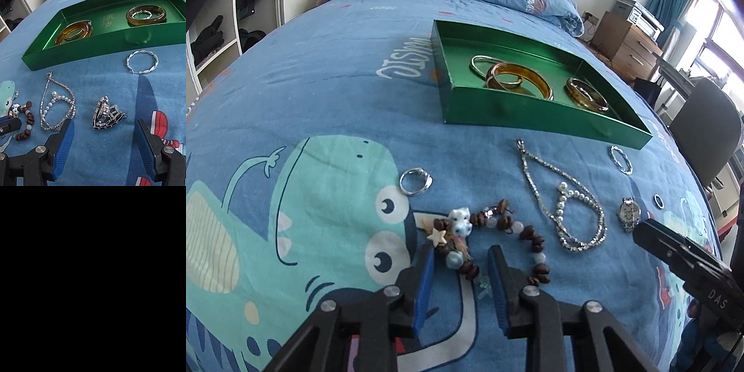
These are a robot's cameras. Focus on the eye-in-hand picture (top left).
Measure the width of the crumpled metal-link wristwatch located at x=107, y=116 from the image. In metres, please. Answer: about 0.033 metres
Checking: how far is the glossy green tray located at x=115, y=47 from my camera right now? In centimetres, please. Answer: about 19.2 centimetres
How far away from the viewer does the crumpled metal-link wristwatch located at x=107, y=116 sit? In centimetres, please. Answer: about 13.4 centimetres
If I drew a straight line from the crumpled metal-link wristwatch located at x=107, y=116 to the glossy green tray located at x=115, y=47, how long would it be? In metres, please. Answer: about 0.100 metres
